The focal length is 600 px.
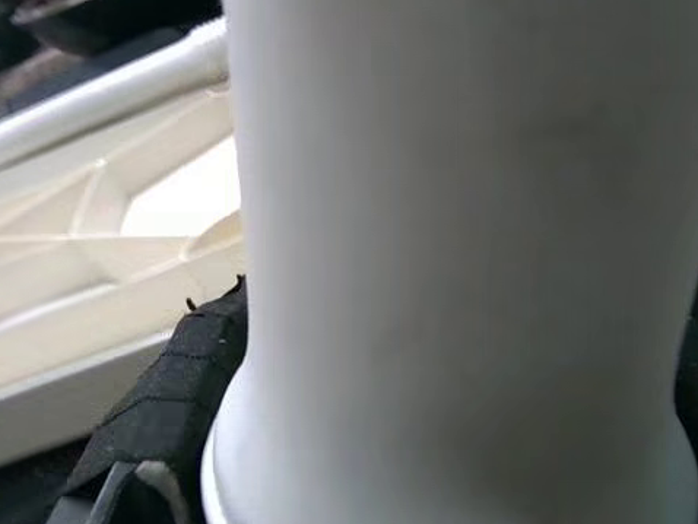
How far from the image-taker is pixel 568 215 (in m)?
0.05

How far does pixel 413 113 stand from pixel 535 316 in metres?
0.02

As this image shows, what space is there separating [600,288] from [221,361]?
0.05 m

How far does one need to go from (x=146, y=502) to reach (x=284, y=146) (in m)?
0.04

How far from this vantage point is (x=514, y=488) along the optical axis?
0.06 meters

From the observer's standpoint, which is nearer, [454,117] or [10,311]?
[454,117]

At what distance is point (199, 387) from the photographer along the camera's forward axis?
7.2 cm

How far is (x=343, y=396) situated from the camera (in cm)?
6.2

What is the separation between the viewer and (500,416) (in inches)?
2.37

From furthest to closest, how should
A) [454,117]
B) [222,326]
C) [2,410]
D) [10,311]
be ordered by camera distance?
[10,311], [2,410], [222,326], [454,117]

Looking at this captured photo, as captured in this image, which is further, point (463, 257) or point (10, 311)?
point (10, 311)

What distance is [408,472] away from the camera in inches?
2.43

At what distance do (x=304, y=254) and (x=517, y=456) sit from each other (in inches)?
1.19

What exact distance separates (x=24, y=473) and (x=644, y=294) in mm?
262

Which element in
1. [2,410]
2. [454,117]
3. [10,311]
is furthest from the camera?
[10,311]

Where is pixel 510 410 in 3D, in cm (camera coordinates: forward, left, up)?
(6.0, -1.6, -1.5)

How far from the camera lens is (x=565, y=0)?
4.5 cm

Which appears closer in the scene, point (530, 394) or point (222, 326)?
point (530, 394)

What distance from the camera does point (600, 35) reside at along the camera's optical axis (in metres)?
0.05

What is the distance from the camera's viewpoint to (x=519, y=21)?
45 mm

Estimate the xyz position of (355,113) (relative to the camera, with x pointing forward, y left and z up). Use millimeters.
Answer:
(50, -1, 13)

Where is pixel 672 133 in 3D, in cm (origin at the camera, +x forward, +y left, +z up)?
(5.1, -2.9, 1.1)
